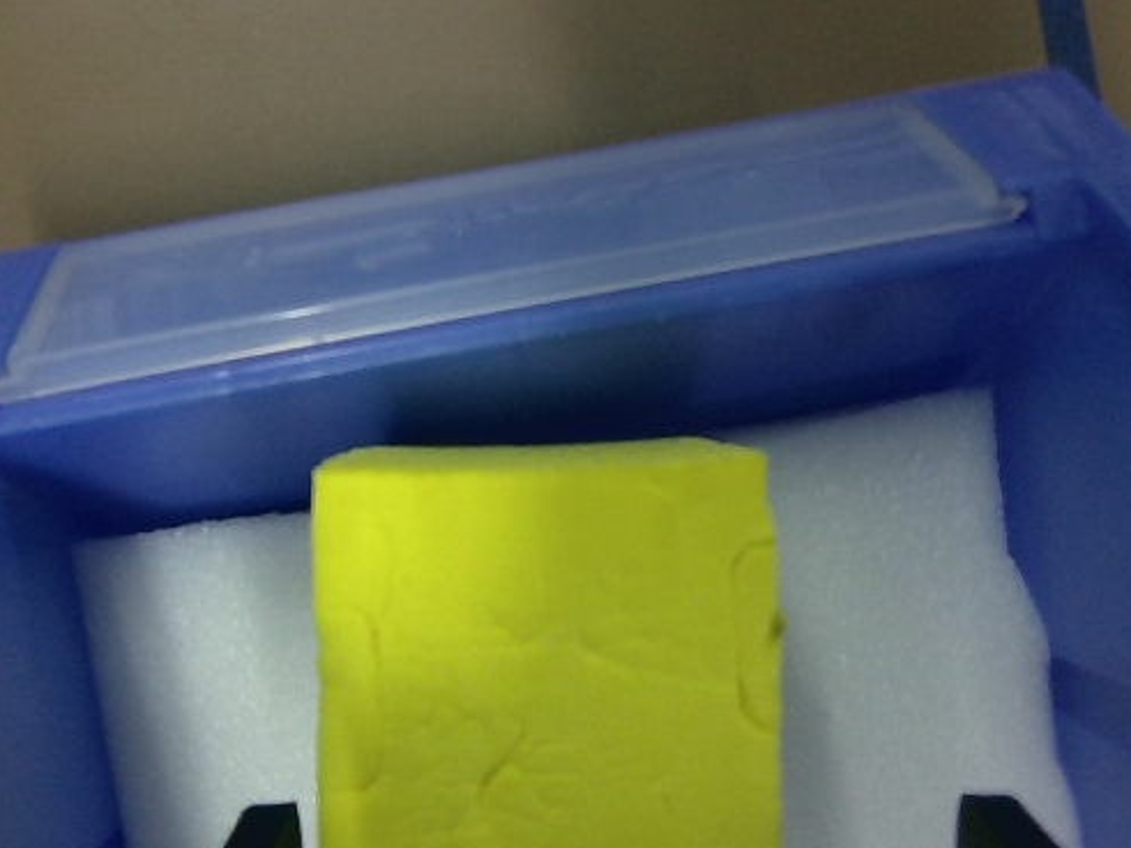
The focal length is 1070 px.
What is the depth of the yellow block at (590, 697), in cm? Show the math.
Physical size ≈ 5.6 cm
Opposite edges: (322, 703), (776, 693)
Size in the image = √((776 − 322)² + (703 − 693)²) = 454 px
Depth = focal length × physical size / size in the image = 1070 × 5.6 / 454 = 13.2 cm
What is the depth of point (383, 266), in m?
0.163
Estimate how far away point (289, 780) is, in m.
0.192
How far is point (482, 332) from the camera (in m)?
0.157
